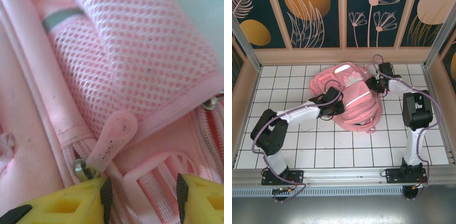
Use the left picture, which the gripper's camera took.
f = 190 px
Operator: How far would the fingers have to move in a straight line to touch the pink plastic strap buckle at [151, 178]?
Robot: roughly 0.6 centimetres
